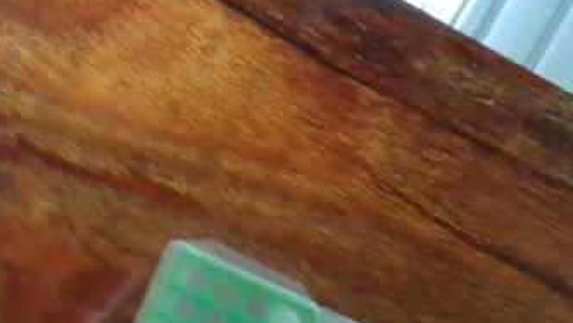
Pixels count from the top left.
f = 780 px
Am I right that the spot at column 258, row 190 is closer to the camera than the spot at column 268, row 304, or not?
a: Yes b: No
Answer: b
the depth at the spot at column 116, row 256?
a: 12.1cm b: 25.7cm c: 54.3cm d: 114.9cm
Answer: c
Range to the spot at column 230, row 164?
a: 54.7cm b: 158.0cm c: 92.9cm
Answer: a
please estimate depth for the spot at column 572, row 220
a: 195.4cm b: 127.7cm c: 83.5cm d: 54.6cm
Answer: d
